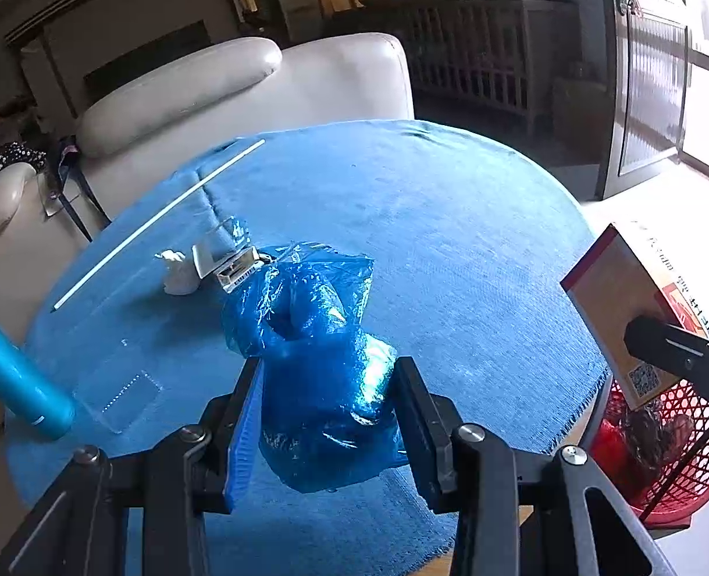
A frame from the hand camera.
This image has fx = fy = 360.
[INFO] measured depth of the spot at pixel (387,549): 18.2 centimeters
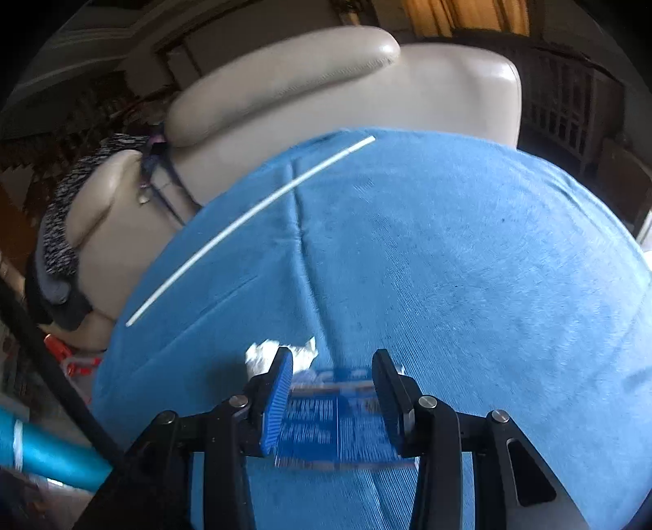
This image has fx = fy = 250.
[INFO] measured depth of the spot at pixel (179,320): 28.6 centimeters
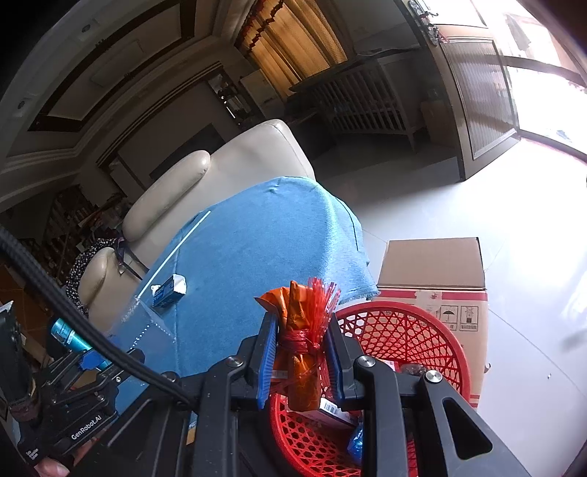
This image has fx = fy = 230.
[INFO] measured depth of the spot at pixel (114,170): 331.0 centimeters
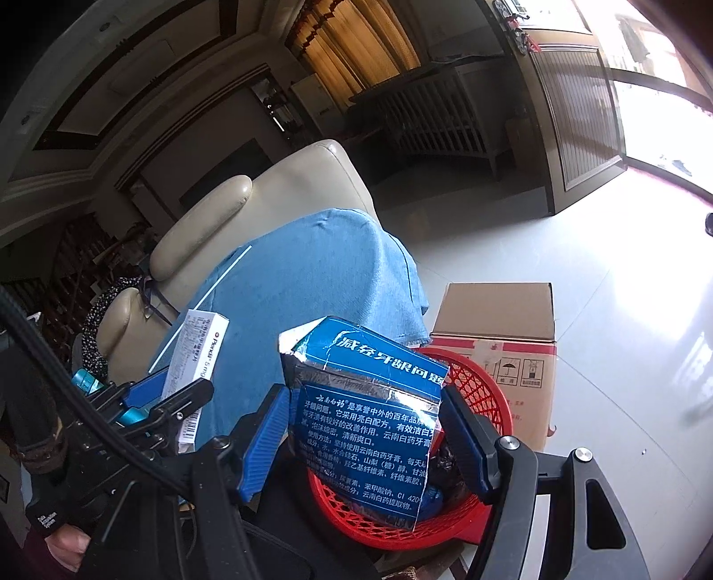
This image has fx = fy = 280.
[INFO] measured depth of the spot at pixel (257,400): 34.7 centimeters
